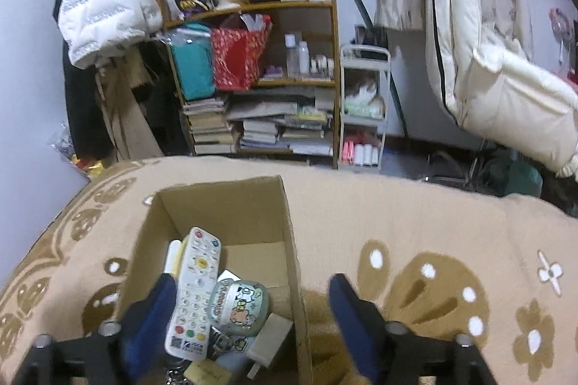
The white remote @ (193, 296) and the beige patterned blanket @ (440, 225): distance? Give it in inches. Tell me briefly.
approx 14.5 inches
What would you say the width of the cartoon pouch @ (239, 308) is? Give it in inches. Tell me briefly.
Roughly 2.1 inches.
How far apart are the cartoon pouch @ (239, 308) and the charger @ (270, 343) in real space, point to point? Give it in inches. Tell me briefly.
Around 1.7 inches.
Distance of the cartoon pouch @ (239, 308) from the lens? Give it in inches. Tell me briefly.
Around 8.8 inches.
